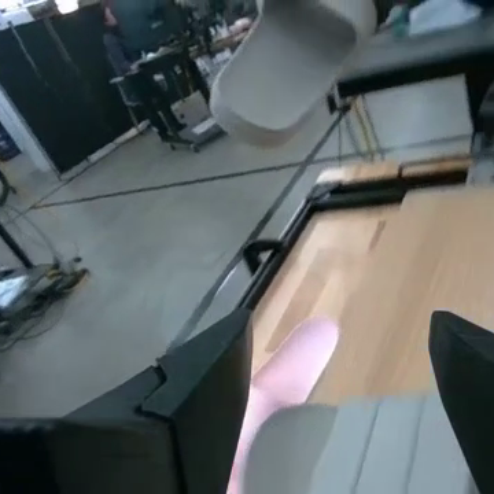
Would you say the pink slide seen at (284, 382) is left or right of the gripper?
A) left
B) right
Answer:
A
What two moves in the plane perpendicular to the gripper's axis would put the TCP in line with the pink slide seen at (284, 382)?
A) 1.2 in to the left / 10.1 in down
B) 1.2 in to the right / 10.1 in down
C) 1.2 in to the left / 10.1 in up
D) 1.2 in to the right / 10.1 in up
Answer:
A
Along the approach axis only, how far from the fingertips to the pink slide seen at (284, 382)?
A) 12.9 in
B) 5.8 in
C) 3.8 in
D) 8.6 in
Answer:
A
